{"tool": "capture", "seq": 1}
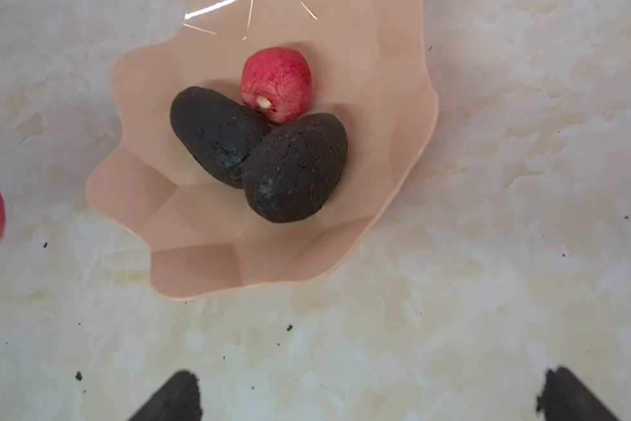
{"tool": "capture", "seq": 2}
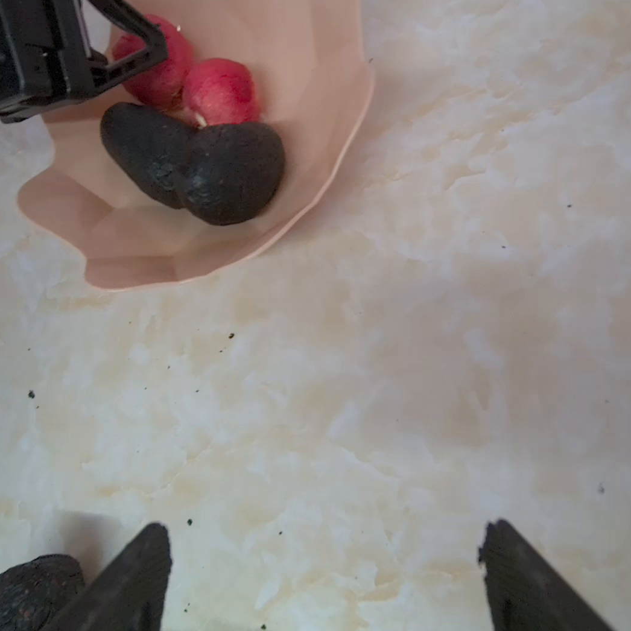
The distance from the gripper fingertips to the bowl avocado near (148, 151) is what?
The fingertips are 25.5 cm from the bowl avocado near (148, 151).

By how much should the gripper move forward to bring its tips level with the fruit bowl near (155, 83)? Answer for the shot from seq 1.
26.5 cm from the fingertips.

